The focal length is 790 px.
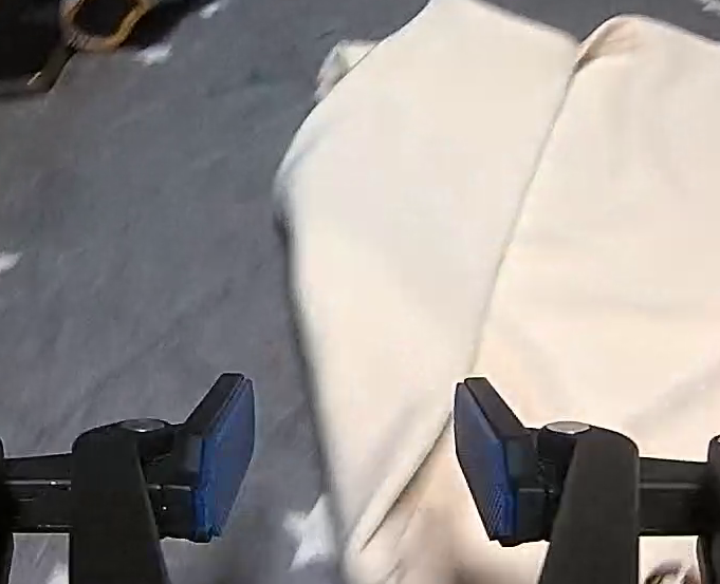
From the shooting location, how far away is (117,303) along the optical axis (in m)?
0.275

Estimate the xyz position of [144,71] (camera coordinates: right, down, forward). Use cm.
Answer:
(-11.2, -11.2, 38.3)

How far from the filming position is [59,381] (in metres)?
0.252

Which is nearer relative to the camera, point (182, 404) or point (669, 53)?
point (182, 404)

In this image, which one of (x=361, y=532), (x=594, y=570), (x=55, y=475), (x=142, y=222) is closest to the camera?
(x=594, y=570)

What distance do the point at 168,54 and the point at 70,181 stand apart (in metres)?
0.108

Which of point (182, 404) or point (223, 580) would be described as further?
point (182, 404)

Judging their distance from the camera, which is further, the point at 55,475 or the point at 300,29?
the point at 300,29

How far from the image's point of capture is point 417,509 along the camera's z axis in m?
0.204

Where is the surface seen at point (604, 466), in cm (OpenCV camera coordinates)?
(3.1, 2.3, 9.5)

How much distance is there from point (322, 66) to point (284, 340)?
0.174 m

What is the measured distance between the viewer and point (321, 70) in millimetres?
366

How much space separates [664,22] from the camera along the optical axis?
1.380ft

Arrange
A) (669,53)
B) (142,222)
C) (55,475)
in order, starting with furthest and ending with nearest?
(669,53)
(142,222)
(55,475)

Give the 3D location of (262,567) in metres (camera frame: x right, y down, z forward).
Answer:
(-0.027, 0.077, 0.208)

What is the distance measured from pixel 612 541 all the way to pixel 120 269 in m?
0.243

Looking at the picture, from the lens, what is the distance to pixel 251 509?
0.221 m

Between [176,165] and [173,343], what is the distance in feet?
0.326

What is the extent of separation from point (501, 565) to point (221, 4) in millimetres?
361

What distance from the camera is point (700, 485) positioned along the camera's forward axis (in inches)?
3.79

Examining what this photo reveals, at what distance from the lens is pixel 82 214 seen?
12.16 inches

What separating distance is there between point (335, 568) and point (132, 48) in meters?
0.310

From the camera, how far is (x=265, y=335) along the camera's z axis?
0.266m
